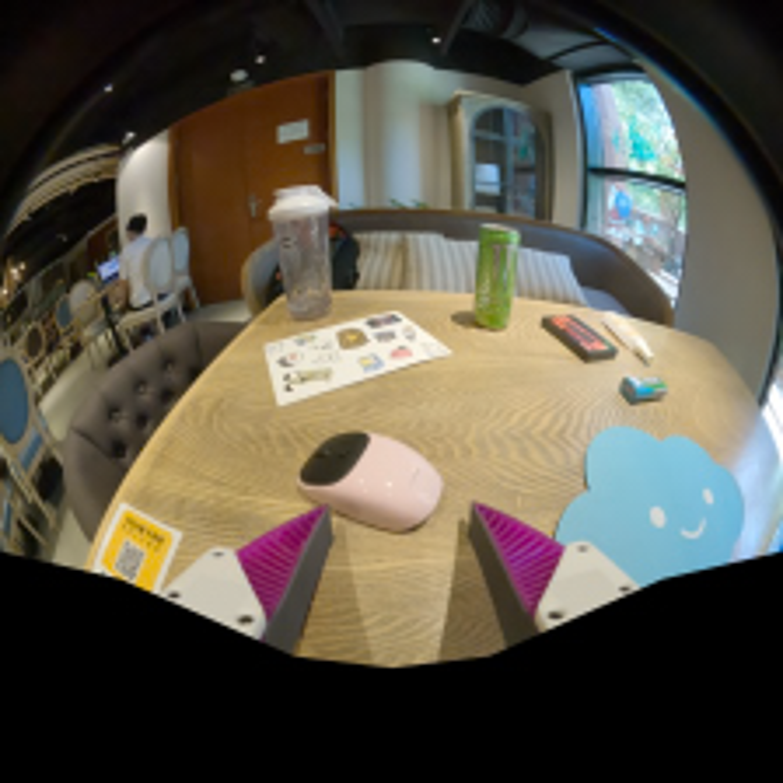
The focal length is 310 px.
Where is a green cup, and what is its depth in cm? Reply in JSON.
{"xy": [494, 274], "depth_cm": 38.2}
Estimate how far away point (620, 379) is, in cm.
32.5
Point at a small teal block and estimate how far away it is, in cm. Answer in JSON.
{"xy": [644, 389], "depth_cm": 27.7}
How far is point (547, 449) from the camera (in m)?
0.245
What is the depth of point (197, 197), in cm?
223.6
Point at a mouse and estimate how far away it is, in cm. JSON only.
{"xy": [372, 477], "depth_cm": 19.5}
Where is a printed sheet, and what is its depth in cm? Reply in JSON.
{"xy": [354, 347], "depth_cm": 39.6}
